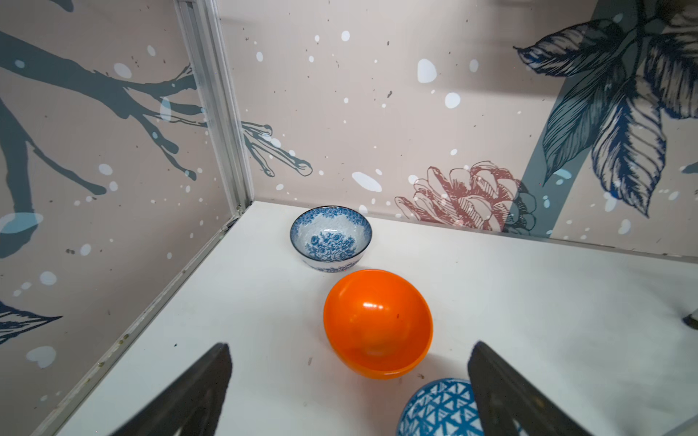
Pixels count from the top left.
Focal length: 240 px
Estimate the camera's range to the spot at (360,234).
15.1 inches
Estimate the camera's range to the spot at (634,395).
10.1 inches
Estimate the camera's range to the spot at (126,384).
9.7 inches
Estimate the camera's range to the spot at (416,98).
15.9 inches
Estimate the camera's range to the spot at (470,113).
15.9 inches
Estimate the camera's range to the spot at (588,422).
9.3 inches
